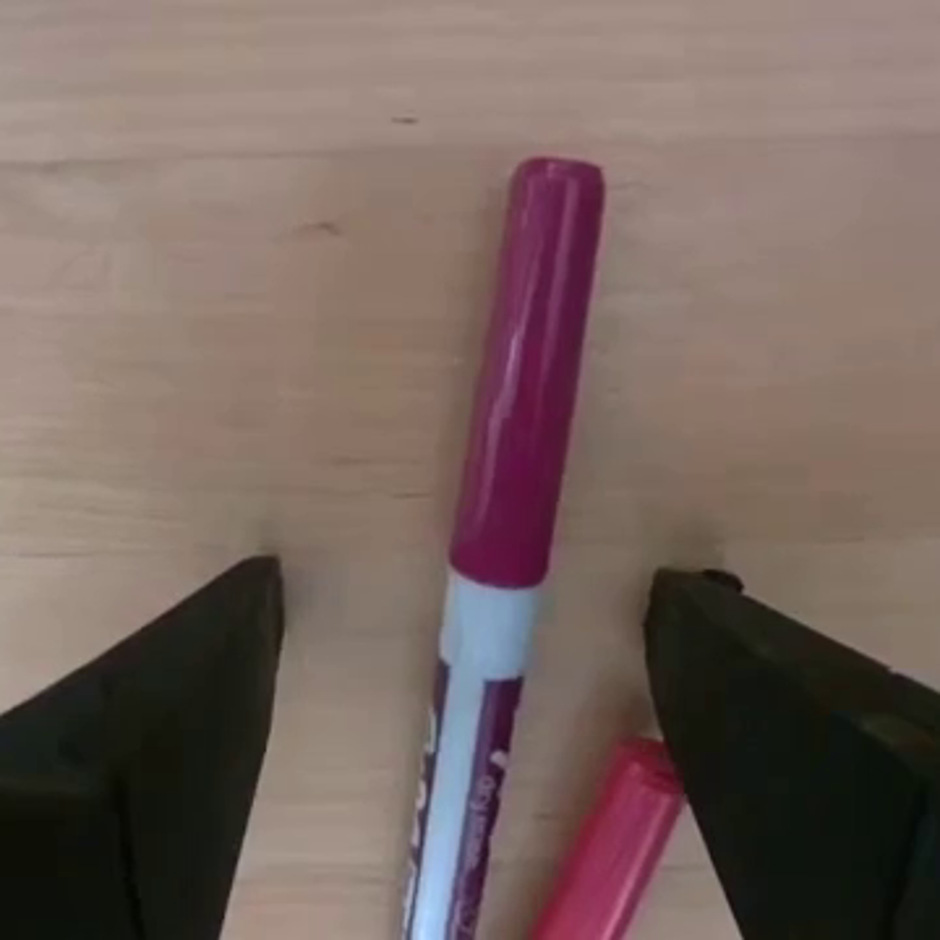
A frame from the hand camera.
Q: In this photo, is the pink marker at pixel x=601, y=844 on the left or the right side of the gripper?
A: Right.
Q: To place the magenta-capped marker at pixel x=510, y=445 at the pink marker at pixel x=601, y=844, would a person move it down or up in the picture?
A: Down.
